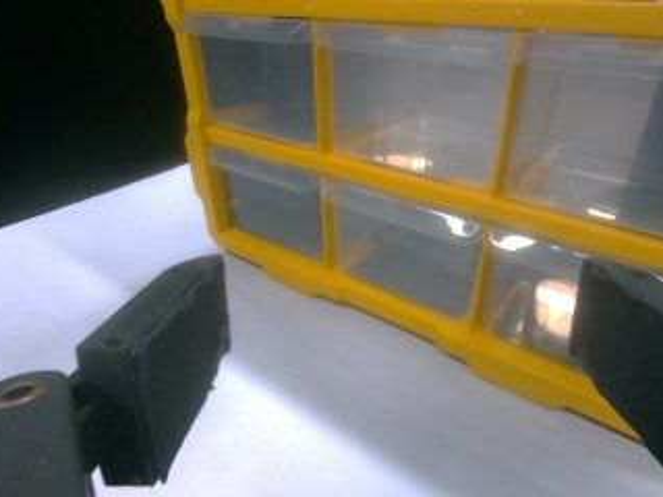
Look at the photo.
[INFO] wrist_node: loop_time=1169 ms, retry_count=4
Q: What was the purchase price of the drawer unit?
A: The photo cannot show that.
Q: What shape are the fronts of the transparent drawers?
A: The fronts of the transparent drawers are roughly rectangular.
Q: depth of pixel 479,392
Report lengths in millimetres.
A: 275 mm
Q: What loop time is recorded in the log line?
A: The recorded loop time is 1169 ms.
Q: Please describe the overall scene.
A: A yellow-framed storage unit with transparent drawers stands on a white surface. Dark gripper fingers are visible at the left and right edges of the view. The background at the upper left is black.
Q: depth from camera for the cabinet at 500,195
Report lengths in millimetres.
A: 238 mm
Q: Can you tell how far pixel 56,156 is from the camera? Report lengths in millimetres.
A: 528 mm
